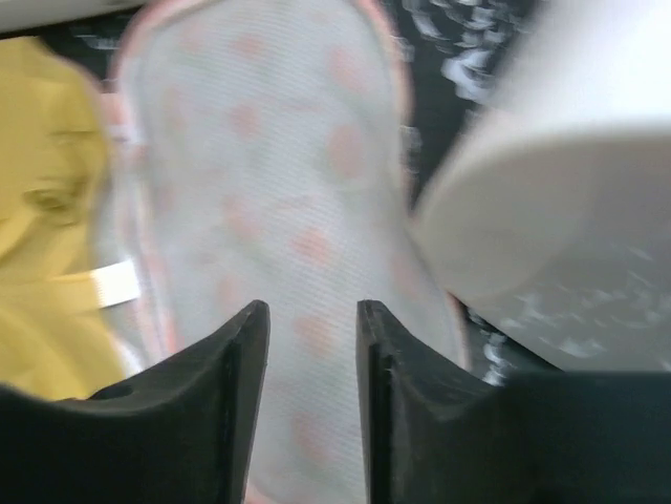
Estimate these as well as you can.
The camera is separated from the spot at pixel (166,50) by 27 cm.
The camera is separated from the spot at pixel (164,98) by 27 cm.
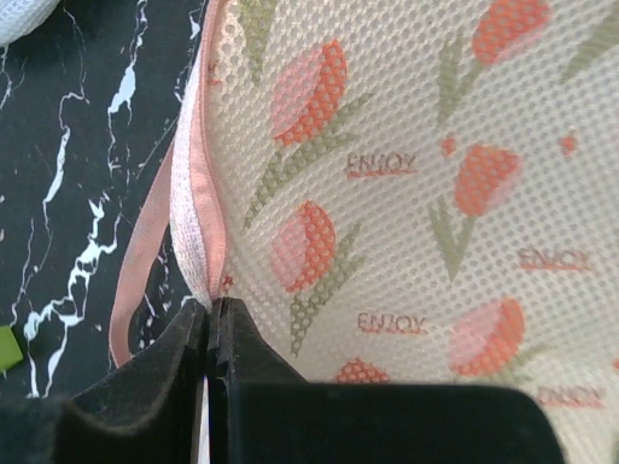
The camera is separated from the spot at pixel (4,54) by 31 cm.
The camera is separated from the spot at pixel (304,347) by 17 cm.
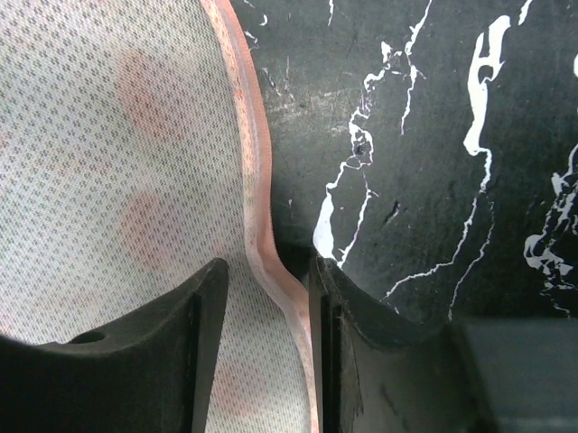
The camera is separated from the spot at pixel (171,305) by 9 cm.
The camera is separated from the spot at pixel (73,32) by 12 cm.
